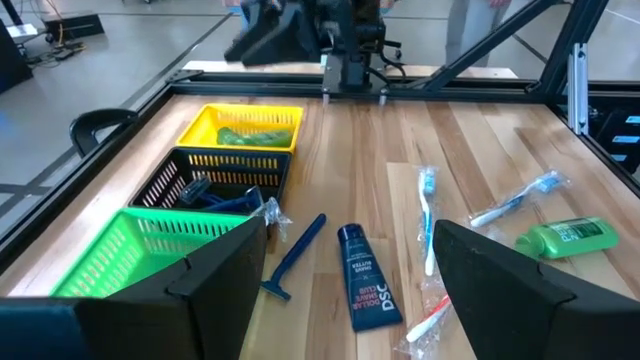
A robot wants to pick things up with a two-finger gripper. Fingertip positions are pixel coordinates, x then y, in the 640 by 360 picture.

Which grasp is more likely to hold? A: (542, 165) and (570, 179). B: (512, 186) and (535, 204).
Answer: B

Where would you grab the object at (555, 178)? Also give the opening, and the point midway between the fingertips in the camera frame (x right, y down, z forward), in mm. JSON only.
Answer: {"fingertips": [[501, 186], [538, 211]], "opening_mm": 53, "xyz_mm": [248, 20, 405]}

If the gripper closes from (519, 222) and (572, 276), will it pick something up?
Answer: Yes

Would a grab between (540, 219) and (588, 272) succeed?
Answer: Yes

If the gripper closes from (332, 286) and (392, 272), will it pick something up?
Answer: Yes

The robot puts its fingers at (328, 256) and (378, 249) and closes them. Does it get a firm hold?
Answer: Yes

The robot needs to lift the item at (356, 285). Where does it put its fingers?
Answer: [[333, 282], [389, 270]]

